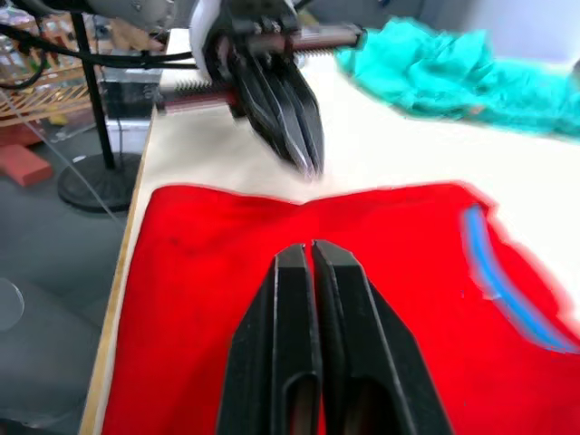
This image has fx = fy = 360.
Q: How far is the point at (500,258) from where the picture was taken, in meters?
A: Around 0.200 m.
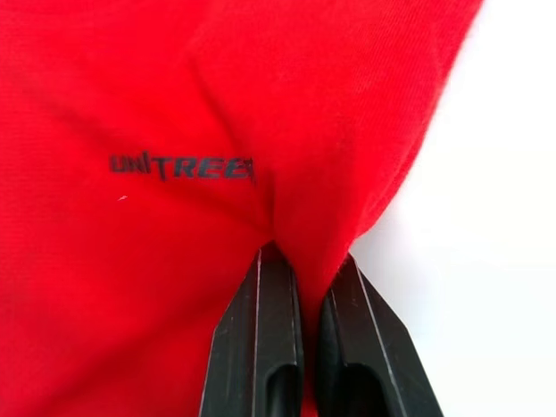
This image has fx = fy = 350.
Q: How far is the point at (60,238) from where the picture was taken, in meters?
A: Around 0.099 m.
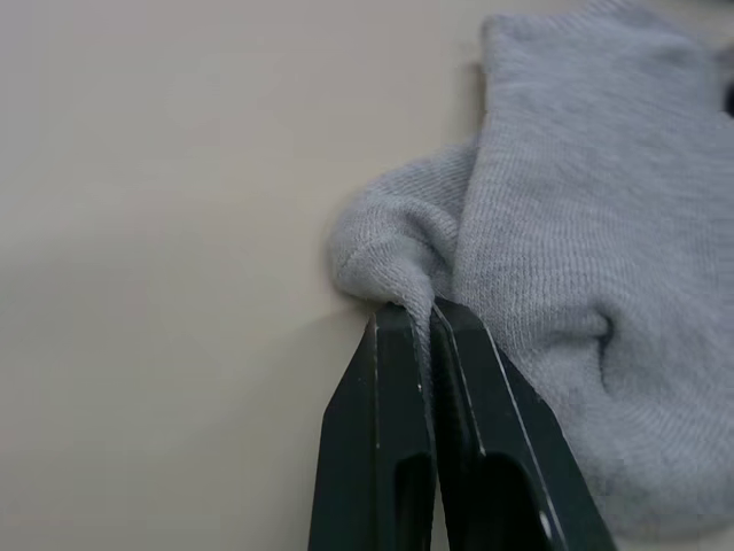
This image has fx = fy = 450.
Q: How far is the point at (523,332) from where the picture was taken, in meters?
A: Around 0.087 m.
